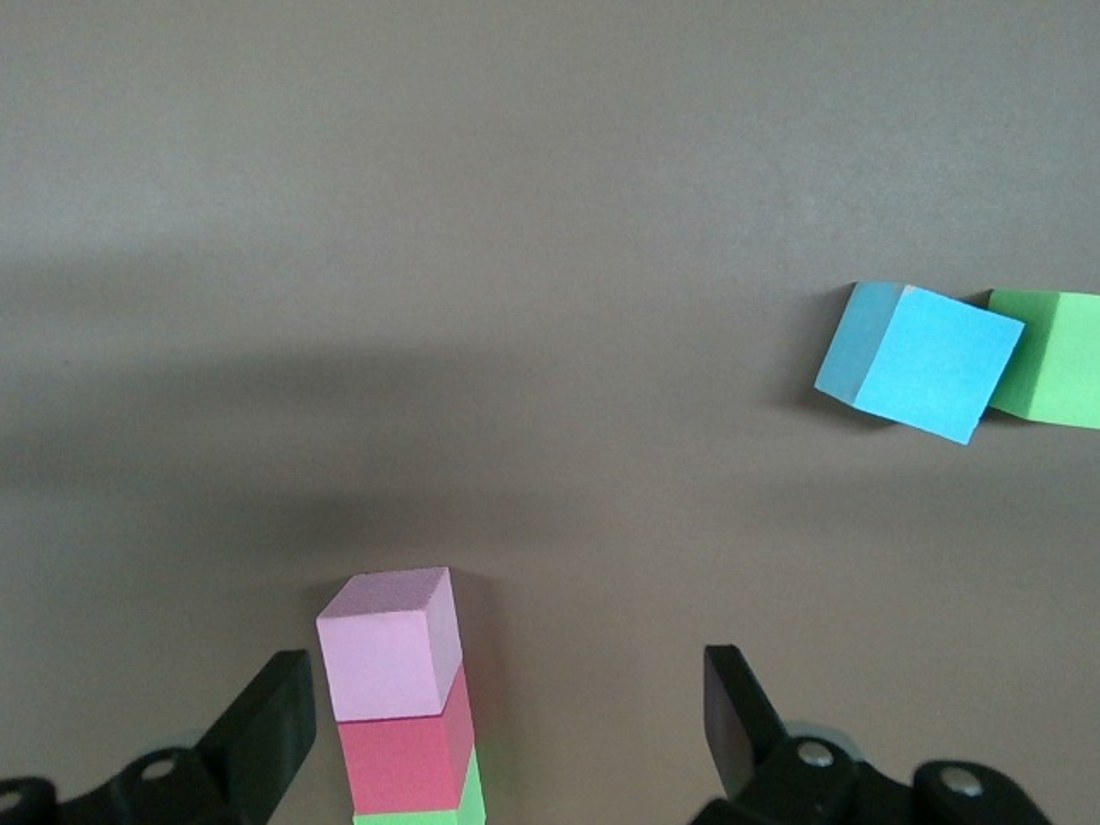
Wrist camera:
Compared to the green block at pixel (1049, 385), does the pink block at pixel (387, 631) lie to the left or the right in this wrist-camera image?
left

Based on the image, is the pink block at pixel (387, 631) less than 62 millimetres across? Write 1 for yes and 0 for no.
0

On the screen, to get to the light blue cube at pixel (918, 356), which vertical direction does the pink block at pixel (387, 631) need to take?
up

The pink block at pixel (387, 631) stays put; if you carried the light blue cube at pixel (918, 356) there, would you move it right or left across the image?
left

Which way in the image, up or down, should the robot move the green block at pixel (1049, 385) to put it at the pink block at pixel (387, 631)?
down

